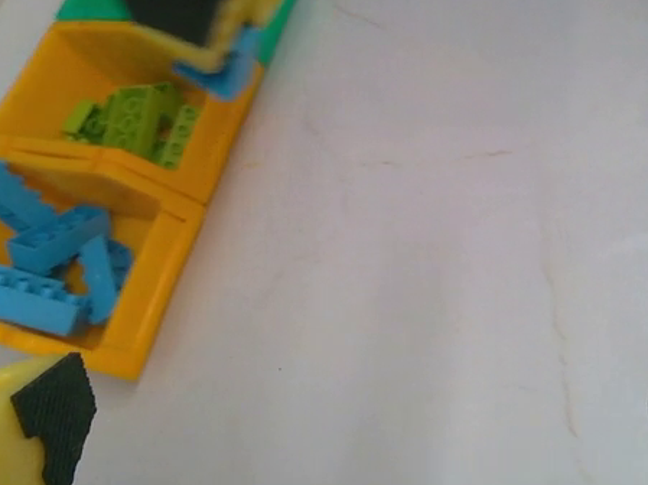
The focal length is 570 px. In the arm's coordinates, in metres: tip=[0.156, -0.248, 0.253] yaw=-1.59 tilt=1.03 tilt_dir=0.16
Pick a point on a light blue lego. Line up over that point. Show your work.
Light blue lego: pixel (20, 298)
Where the gripper would land: (502, 473)
Gap right in the picture ≈ -0.283 m
Gap up in the picture ≈ 0.101 m
Picture right, in the arm's axes = (cos(yaw), sin(yaw)) = (cos(-1.59), sin(-1.59)) = (-0.019, -1.000)
Picture up, in the arm's axes = (-sin(yaw), cos(yaw)) = (1.000, -0.019)
Move = gap right · picture right + gap up · picture up = -0.283 · (-0.019, -1.000) + 0.101 · (1.000, -0.019) = (0.106, 0.281) m
Goal = tip + move = (0.156, -0.248) + (0.106, 0.281) = (0.262, 0.033) m
Distance to move = √(0.106² + 0.281²) = 0.300 m
Lined up before the move (within 0.02 m)? 0.300 ≥ 0.02, so no
